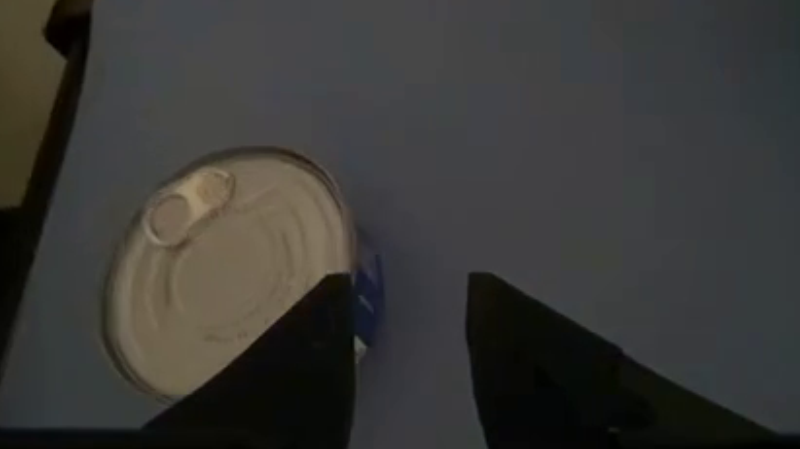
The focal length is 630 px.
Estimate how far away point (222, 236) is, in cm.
19.7
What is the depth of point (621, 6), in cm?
22.7
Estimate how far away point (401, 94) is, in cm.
24.0
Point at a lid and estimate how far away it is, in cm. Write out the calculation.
Location: (240, 234)
Endpoints: (108, 343), (326, 175)
Span in the image = sqrt((326 - 108)**2 + (343 - 175)**2) = 275 px
True span ~ 8.3 cm
Distance = focal length * true span / span in the image = 630 * 8.3 / 275 = 19.0 cm
